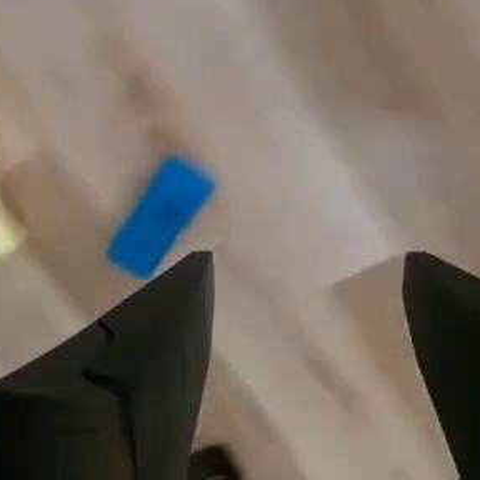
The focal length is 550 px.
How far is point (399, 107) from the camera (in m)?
0.177
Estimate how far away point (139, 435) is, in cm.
6.1
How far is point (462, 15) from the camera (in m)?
0.165
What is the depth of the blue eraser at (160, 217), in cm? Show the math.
Physical size: about 2.0 cm
Edges: (137, 203), (182, 232)
Size in the image = sqrt((182 - 137)^2 + (232 - 203)^2) = 54 px
Depth = focal length * physical size / size in the image = 550 * 2.0 / 54 = 20.4 cm
